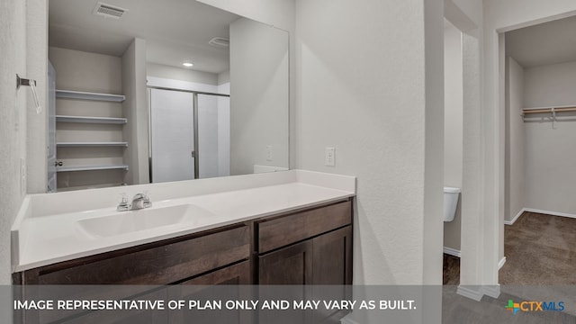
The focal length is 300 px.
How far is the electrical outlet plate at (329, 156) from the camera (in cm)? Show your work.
Edge pixels: (330, 147), (330, 166)
Physical size ~ 11.9 cm
Size in pixels = 166 - 147 = 19 px
Depth = focal length * physical size / size in pixels = 300 * 11.9 / 19 = 187.9 cm
